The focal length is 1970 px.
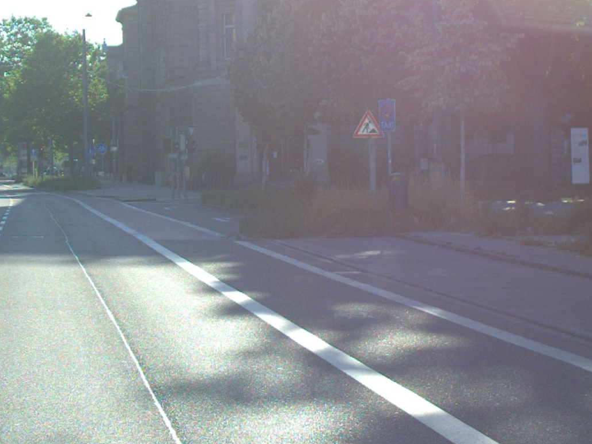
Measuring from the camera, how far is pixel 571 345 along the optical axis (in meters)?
17.1

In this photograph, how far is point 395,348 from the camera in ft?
54.2

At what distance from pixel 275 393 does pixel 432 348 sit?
11.7 ft

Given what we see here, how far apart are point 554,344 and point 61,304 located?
20.6ft

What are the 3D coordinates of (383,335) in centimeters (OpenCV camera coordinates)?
(79, 101, 1785)

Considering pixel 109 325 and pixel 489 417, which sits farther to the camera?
pixel 109 325

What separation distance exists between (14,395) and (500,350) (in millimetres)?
5004

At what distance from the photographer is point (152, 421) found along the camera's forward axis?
464 inches

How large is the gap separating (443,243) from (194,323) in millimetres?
16007

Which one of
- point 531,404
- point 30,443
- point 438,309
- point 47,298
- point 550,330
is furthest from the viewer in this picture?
point 47,298

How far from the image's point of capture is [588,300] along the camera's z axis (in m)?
21.6

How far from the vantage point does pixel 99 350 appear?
1607cm

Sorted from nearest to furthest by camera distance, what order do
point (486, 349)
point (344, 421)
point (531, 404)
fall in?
point (344, 421)
point (531, 404)
point (486, 349)

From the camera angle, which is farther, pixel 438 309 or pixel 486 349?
pixel 438 309

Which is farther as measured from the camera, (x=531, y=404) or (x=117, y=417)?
(x=531, y=404)

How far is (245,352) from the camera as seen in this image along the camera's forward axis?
52.9ft

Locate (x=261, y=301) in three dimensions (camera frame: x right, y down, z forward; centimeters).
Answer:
(-39, 88, 2204)

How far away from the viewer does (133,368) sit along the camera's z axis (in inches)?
582

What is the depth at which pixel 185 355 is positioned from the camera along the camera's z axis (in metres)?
15.8

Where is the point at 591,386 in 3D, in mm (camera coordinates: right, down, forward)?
(2062, 1142, 13946)

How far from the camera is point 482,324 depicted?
1914 cm

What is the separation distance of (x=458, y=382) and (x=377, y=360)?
154 cm

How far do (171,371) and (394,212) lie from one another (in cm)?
2493
